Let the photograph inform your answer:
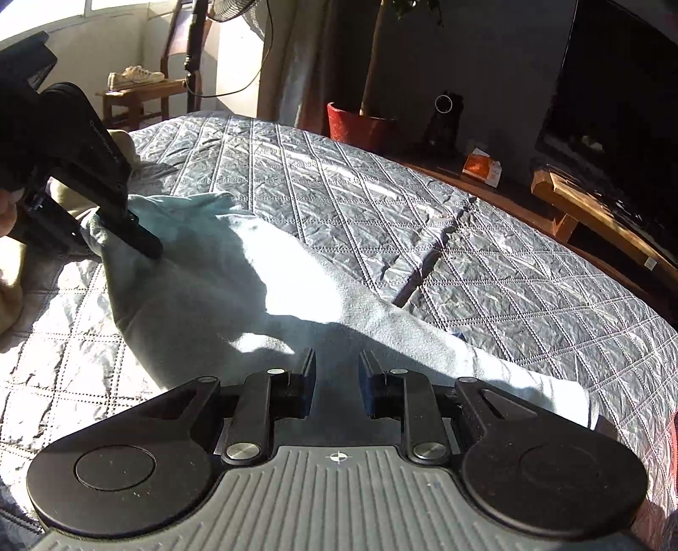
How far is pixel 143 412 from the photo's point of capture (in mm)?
63

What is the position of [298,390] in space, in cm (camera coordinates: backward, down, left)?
(-9.2, 3.2, 1.2)

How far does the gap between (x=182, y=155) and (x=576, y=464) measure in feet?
1.754

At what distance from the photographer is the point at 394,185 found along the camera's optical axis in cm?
41.7

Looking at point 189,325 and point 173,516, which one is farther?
point 189,325

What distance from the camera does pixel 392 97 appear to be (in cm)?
93.0

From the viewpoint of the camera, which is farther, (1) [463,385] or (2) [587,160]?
(2) [587,160]

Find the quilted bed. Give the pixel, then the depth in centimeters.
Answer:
(382, 220), 36.1 centimeters

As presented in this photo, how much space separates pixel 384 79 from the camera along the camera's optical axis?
0.882 metres

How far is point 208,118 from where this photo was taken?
578mm

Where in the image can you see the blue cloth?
(237,296)

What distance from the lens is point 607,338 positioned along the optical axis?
10.74 inches

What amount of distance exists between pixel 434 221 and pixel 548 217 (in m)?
0.728

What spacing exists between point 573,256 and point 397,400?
1.491 ft

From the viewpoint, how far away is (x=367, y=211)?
1.203ft

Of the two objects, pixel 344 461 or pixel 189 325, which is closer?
pixel 344 461

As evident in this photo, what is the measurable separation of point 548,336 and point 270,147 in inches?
18.23

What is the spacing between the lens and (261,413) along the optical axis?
7.1cm

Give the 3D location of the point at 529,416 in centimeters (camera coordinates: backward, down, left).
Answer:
(-6.1, 3.2, -4.6)
